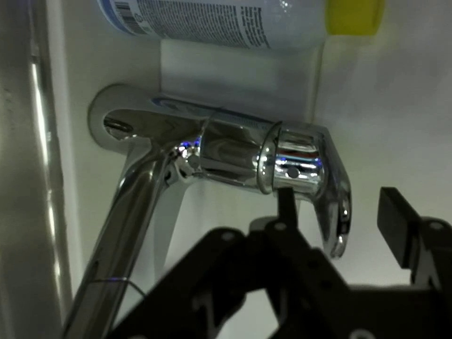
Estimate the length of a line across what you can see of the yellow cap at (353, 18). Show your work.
Physical size ≈ 3.6 cm
Opposite edges: (325, 18), (382, 18)
Size in the image = 382 - 325 = 57 px
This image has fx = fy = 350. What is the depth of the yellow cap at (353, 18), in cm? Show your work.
Depth = focal length · physical size / size in the image = 350 · 3.6 / 57 = 22.1 cm
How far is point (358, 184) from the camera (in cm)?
29.7
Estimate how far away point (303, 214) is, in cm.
32.8
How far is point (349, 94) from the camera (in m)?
0.278
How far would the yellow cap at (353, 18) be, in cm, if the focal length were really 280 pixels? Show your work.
Depth = focal length · physical size / size in the image = 280 · 3.6 / 57 = 17.7 cm
